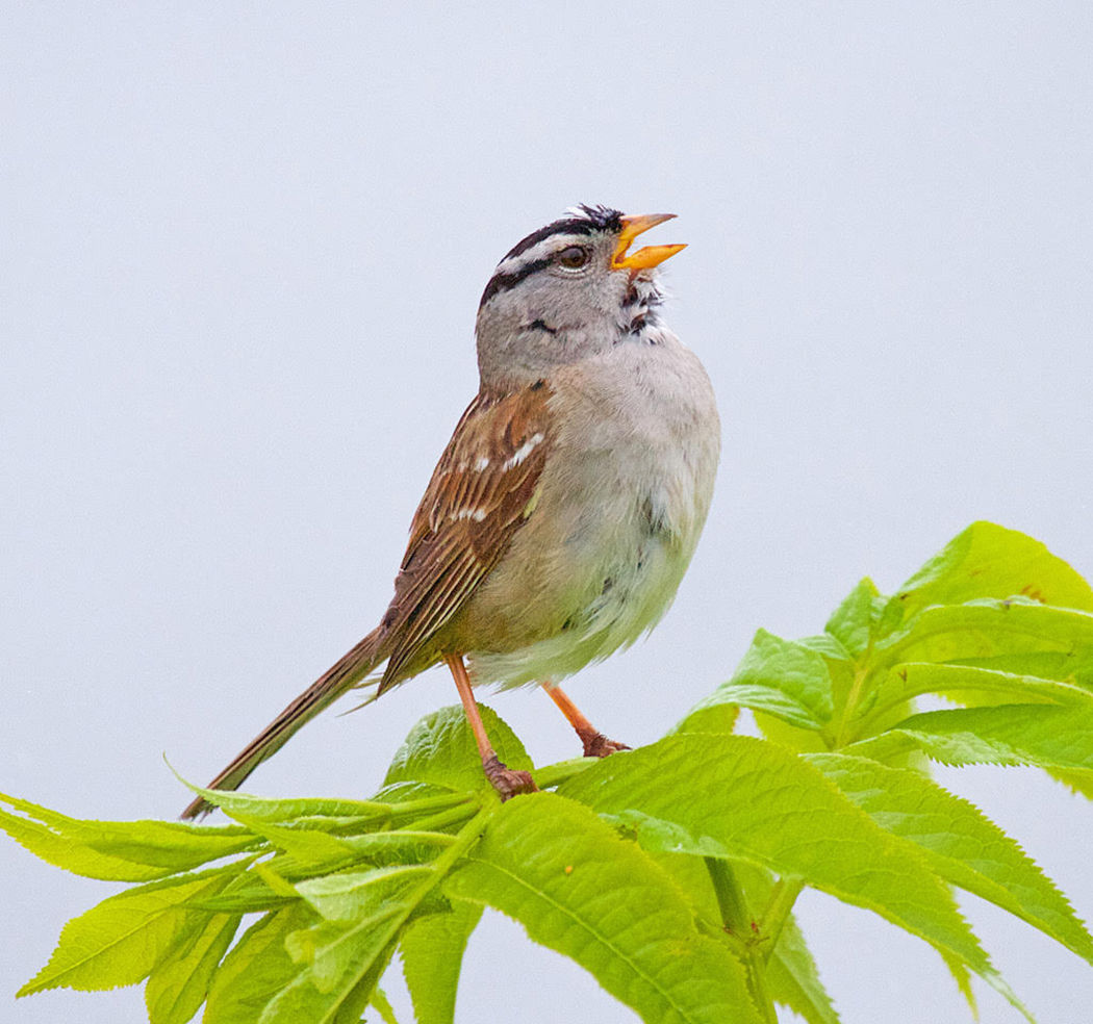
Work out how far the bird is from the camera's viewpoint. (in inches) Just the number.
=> 15.8
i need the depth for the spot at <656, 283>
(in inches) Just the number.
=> 17.1
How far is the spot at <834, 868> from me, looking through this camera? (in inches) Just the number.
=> 10.3
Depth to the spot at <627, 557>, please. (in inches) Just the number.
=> 15.6
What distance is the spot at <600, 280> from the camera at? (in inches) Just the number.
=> 17.0
